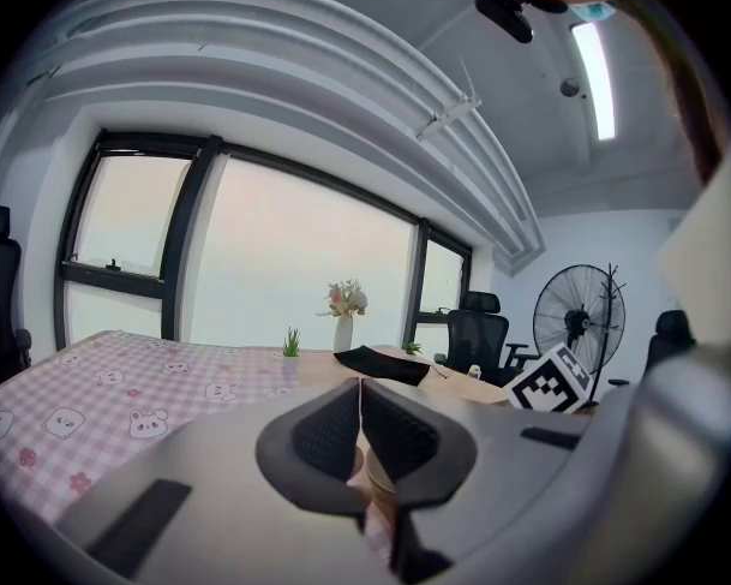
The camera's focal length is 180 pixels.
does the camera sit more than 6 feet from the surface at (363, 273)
No.
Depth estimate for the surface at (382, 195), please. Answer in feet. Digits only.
4.2
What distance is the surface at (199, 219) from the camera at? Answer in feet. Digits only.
2.4
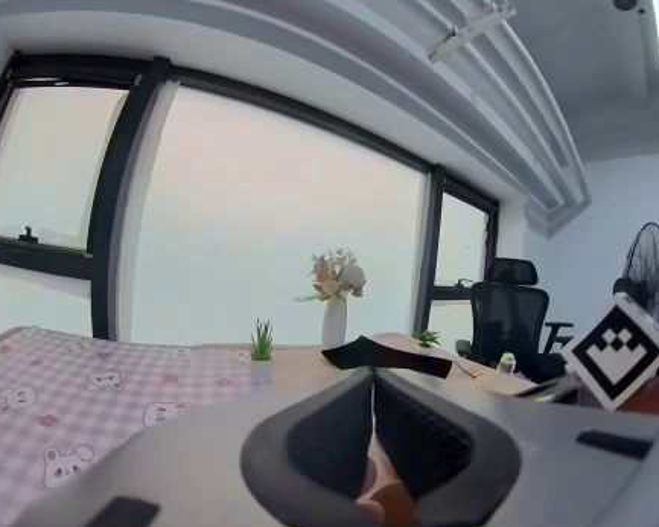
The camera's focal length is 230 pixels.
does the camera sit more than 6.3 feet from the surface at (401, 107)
No.
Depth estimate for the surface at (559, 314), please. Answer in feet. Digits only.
5.9
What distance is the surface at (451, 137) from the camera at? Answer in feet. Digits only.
3.5
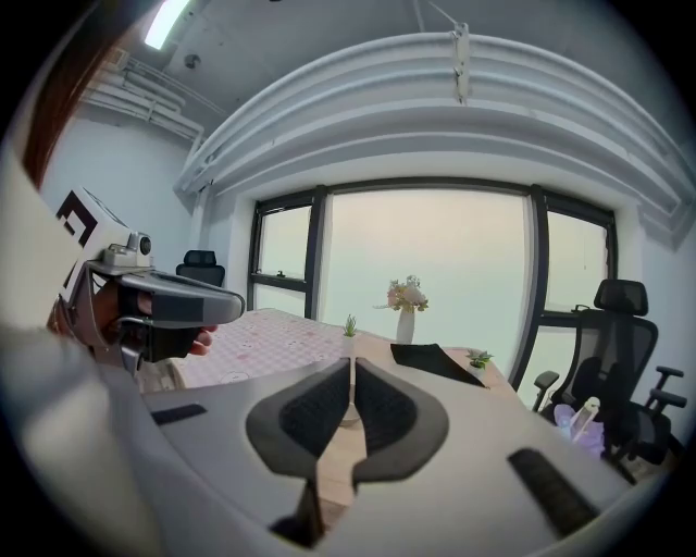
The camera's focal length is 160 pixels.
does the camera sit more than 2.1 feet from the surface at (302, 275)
Yes.
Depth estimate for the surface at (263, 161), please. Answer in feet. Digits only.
4.1
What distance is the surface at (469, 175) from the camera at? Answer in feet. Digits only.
2.8
